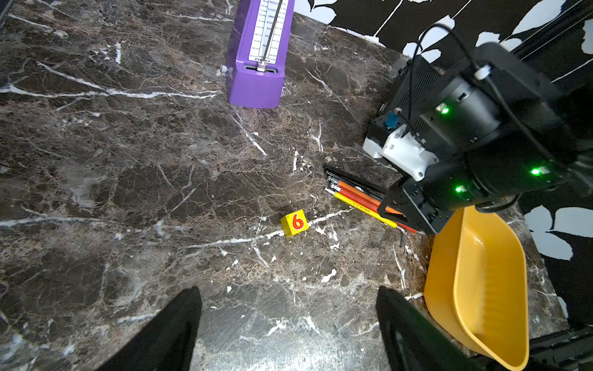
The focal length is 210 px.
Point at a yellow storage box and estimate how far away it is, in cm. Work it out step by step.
Location: (476, 279)
Edge pixels: (424, 291), (526, 287)
Size in pixels = √((526 − 424)² + (291 − 287)²) = 102 px
Actual size ≈ 19.2 cm
Distance from the camera = focal length × actual size ÷ size in pixels = 210 × 19.2 ÷ 102 = 39.5 cm
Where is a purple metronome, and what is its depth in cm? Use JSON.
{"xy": [258, 47], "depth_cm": 29.4}
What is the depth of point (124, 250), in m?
0.241
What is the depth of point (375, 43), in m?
0.582
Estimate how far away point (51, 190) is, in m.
0.235
